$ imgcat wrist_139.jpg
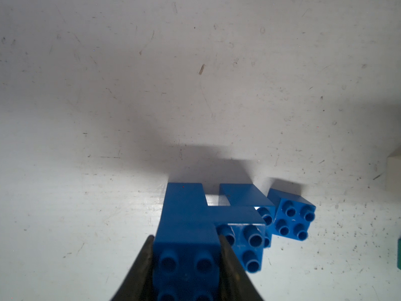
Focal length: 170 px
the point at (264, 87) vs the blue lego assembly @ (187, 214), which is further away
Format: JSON {"estimate": "point at (264, 87)"}
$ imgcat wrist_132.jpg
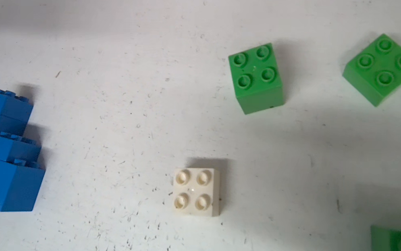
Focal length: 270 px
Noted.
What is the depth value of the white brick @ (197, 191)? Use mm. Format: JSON {"estimate_mm": 199}
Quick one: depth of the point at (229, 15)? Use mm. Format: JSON {"estimate_mm": 250}
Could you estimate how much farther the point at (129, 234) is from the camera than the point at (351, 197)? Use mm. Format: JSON {"estimate_mm": 44}
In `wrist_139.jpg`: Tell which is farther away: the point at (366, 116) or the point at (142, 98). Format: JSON {"estimate": "point at (366, 116)"}
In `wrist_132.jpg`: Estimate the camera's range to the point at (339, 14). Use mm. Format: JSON {"estimate_mm": 218}
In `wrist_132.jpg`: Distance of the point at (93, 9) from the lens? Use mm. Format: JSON {"estimate_mm": 310}
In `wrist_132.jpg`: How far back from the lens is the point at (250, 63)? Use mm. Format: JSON {"estimate_mm": 190}
